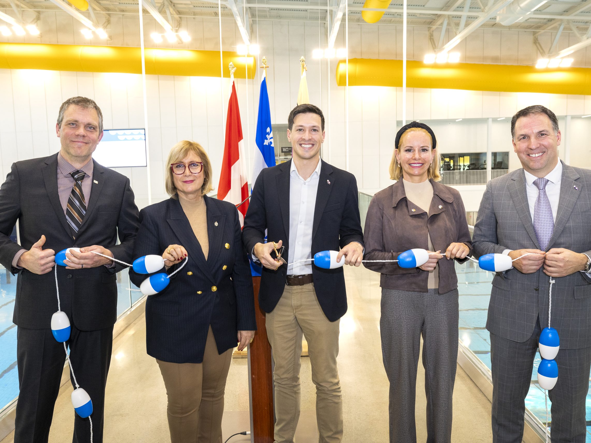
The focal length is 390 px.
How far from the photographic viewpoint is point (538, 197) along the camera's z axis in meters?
1.80

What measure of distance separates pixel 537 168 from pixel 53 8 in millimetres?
13024

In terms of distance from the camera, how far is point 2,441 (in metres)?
2.51

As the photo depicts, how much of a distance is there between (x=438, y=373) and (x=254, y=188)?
1348 mm

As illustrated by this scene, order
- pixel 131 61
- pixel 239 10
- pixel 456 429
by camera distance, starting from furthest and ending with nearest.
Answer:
pixel 131 61 > pixel 239 10 > pixel 456 429

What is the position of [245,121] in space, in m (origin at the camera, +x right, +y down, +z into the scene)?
(-1.33, -2.69, 10.52)

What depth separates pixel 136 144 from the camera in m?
10.7

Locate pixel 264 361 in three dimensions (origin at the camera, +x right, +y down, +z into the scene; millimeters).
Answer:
(-190, 859, 2391)

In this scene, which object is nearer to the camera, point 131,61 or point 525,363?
point 525,363

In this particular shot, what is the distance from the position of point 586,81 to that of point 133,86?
12.8 metres

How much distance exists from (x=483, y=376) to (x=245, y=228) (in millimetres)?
2276

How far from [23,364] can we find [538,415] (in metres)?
2.86

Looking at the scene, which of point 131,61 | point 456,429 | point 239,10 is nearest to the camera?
point 456,429

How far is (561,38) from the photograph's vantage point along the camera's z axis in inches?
467

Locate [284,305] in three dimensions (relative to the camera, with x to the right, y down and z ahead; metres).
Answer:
(-0.06, 0.45, 2.08)

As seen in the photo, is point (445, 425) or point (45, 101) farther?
point (45, 101)

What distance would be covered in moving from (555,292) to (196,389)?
5.66 ft

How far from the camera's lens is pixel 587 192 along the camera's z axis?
1.70 m

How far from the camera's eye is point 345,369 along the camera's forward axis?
349cm

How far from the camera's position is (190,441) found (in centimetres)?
191

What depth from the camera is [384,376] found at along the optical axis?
3368 mm

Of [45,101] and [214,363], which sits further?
[45,101]

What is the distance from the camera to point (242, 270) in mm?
2011
